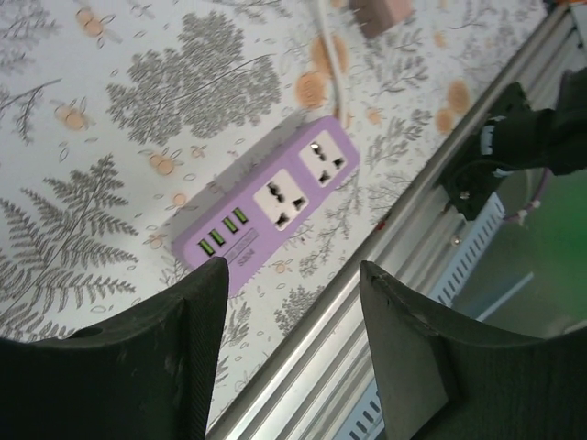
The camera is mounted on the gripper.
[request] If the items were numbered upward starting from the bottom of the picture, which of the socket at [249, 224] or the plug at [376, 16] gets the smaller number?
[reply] the socket
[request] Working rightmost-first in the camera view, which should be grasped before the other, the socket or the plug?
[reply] the plug
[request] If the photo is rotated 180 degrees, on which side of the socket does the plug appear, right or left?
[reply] left
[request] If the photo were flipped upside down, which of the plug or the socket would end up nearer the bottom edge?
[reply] the plug
